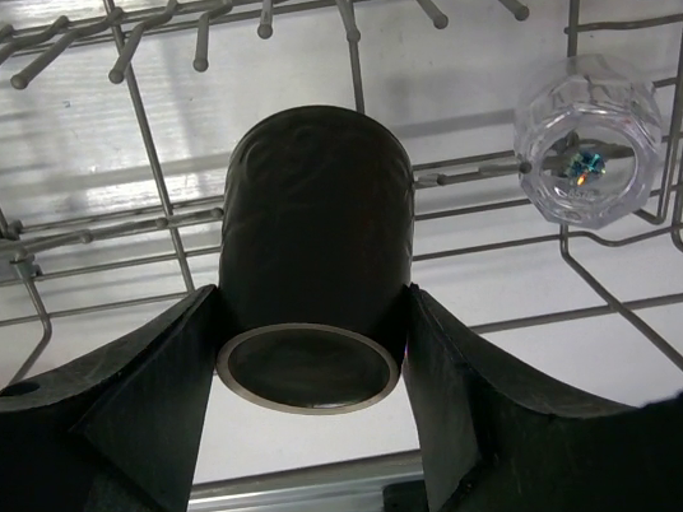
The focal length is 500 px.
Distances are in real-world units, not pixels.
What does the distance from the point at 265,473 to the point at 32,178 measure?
0.962 feet

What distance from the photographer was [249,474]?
16.71 inches

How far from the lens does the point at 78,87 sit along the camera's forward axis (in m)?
0.27

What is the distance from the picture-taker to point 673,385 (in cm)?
41.7

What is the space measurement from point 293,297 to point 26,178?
250 mm

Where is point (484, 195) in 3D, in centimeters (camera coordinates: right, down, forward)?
(9.2, -3.9, 32.2)

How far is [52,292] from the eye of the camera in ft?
1.08

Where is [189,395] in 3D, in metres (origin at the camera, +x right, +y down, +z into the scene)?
(-0.035, 0.032, 0.116)

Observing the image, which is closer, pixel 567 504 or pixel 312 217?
pixel 567 504

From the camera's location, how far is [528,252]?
346mm

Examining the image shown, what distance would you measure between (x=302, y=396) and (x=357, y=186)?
0.214 ft

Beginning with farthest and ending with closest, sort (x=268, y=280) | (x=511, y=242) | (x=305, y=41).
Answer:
(x=511, y=242) → (x=305, y=41) → (x=268, y=280)

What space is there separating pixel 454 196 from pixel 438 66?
3.20 inches

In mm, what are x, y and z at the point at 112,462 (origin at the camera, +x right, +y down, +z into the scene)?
(-35, 32, 77)

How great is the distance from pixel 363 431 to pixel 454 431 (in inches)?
13.46

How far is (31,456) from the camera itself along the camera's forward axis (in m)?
0.06

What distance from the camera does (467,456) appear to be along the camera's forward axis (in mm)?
79

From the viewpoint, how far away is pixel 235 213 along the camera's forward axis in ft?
0.47

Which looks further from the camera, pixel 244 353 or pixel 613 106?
pixel 613 106

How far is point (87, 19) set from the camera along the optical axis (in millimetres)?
251

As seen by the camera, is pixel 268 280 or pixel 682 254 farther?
pixel 682 254

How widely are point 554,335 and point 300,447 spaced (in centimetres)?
22.0

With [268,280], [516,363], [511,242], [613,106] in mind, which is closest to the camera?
[516,363]
